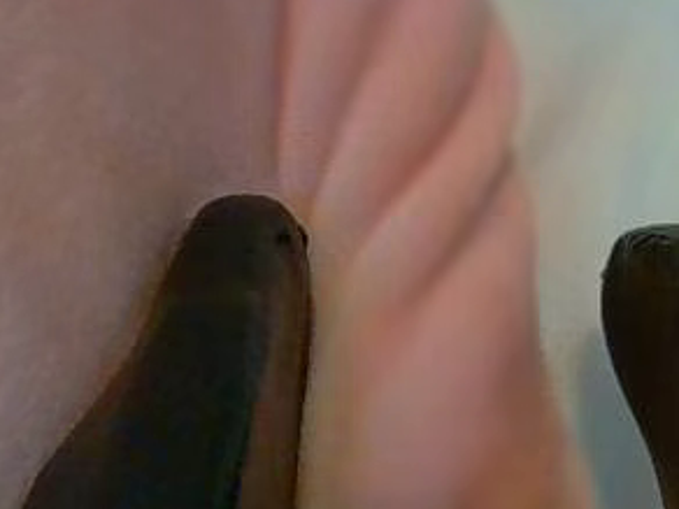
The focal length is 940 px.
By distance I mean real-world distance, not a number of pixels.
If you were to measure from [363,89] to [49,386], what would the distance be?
57 mm

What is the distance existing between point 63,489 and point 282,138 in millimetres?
58

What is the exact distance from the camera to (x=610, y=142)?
0.453ft

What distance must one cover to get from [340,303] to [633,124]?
63mm

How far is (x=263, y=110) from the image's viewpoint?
0.113 meters

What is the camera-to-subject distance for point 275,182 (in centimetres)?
11.1

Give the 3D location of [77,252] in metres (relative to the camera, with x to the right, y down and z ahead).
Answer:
(-0.024, 0.000, 0.088)

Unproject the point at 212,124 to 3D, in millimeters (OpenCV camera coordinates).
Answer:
(-14, -15, 107)

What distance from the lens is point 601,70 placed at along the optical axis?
0.148 meters

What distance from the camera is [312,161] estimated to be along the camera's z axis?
0.375ft

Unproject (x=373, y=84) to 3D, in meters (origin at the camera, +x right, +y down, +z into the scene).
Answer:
(0.004, -0.022, 0.121)

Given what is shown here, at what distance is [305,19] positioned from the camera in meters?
0.119

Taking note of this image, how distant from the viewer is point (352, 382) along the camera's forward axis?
0.330 feet

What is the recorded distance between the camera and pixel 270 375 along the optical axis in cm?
7.4

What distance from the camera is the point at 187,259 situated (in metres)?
0.075

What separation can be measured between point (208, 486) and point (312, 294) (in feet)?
0.144

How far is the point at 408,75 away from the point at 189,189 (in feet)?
0.122

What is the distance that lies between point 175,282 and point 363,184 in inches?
1.65
